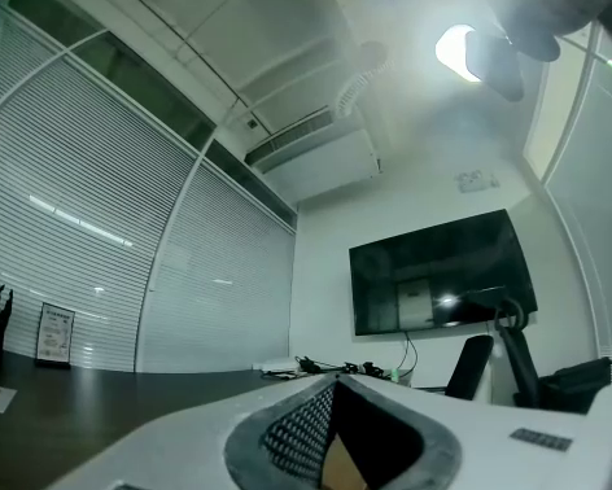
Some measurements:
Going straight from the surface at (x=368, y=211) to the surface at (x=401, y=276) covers 3.0 ft.
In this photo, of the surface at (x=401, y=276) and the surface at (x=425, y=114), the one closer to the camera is the surface at (x=401, y=276).
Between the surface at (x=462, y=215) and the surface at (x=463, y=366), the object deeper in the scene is the surface at (x=462, y=215).
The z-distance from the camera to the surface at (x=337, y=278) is 5.8 ft.
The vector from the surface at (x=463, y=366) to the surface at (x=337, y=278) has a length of 4.1 ft.
